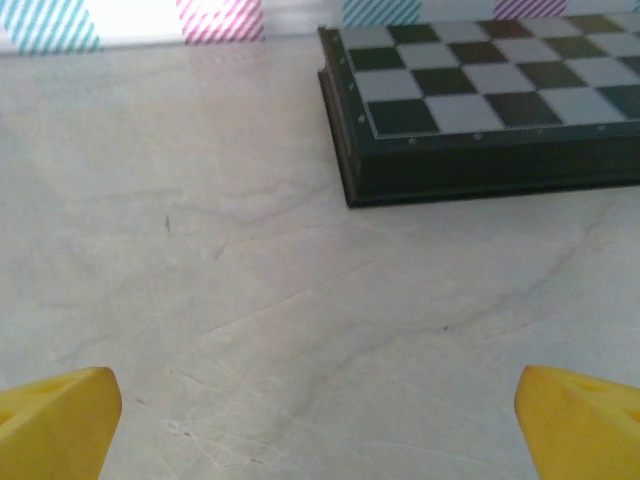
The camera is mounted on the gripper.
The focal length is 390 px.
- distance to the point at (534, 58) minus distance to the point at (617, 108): 45 mm.
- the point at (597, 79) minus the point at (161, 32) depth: -141 mm.
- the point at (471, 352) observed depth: 189 mm.
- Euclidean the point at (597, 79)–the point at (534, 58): 46 mm.
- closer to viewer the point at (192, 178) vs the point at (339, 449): The point at (339, 449).
